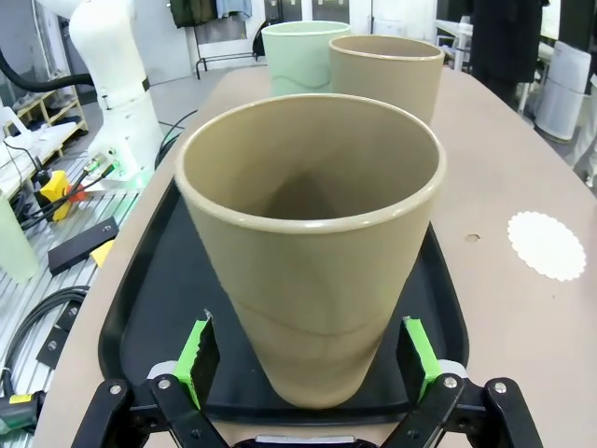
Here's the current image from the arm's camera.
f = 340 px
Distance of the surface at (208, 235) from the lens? The depth is 3.6 inches.
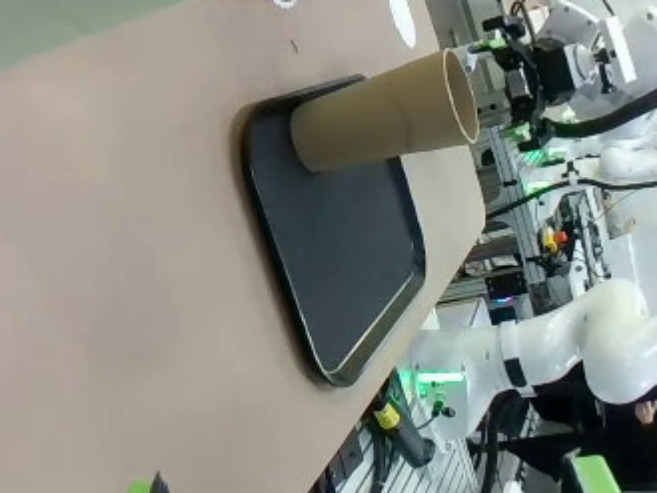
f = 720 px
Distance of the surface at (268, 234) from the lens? The depth is 22.8 inches.
